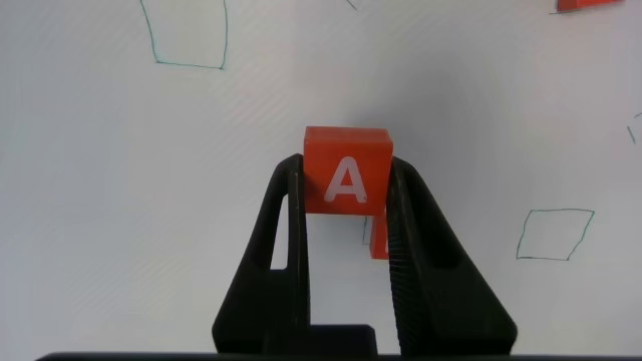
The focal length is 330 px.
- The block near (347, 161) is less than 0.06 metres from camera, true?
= nope
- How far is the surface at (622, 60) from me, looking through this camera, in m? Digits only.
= 0.179
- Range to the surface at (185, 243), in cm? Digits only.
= 23.6
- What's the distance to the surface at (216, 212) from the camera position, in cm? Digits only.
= 22.5
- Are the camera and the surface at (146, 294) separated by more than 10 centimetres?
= yep
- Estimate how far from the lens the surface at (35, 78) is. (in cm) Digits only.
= 19.6
